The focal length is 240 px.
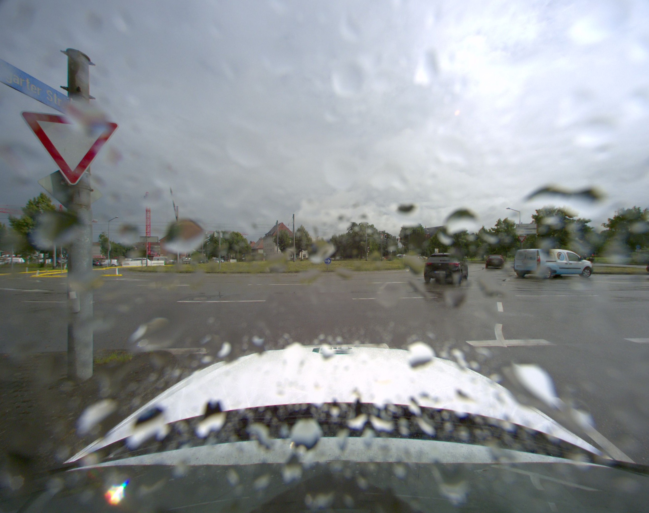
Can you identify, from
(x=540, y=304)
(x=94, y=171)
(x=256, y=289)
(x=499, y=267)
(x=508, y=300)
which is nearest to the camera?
(x=94, y=171)

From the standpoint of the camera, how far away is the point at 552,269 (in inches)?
580

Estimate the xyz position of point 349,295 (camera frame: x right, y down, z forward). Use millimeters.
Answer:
(736, 1442, 8850)

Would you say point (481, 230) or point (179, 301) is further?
point (481, 230)

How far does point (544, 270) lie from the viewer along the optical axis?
14.6 meters

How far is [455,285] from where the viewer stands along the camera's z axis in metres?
11.6

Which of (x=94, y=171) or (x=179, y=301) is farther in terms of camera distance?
(x=179, y=301)

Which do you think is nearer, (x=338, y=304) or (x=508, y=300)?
(x=338, y=304)

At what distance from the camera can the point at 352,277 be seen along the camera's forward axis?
592 inches

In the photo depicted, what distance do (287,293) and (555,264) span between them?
16187 millimetres

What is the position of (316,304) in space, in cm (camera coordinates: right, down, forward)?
(-37, 149, 739)

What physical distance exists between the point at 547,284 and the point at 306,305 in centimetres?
1213

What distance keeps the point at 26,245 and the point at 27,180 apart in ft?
237

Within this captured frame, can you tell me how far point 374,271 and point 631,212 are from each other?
66.6m

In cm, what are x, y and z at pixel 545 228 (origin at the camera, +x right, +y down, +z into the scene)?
(3527, -430, 3959)

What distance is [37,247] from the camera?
4757 centimetres

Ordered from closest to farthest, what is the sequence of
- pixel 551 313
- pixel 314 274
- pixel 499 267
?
pixel 551 313 < pixel 314 274 < pixel 499 267

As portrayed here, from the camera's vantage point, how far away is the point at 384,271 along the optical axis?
64.2 feet

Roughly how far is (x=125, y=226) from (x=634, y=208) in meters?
83.2

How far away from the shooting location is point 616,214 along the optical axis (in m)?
51.9

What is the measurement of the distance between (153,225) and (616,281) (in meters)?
20.2

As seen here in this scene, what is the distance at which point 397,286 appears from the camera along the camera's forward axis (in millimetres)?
11110

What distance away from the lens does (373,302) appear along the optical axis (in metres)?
7.67
